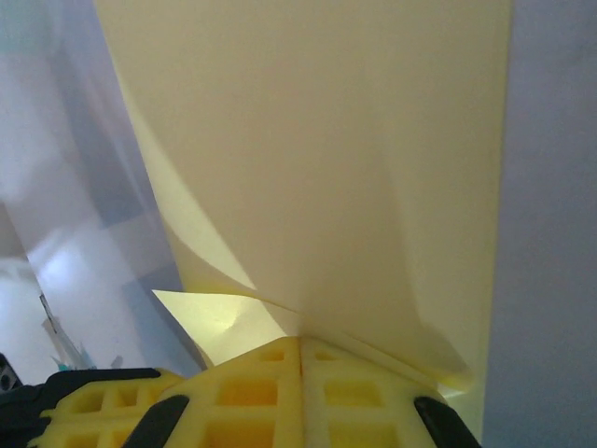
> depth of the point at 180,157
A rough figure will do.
4 inches
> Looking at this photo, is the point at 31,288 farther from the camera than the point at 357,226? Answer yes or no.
yes
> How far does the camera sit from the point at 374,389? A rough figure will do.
3 inches
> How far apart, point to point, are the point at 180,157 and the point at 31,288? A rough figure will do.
25 inches
